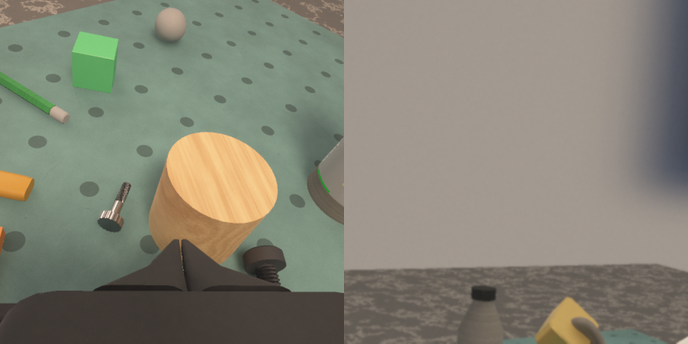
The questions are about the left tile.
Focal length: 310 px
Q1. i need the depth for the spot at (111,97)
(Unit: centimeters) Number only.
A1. 25.5

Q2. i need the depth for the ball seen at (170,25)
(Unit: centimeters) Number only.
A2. 30.9

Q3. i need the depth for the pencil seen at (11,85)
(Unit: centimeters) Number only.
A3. 22.5

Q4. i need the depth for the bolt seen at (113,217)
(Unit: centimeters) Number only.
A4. 16.8

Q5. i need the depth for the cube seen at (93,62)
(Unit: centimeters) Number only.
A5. 23.5

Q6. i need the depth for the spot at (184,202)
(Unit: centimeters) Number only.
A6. 13.9

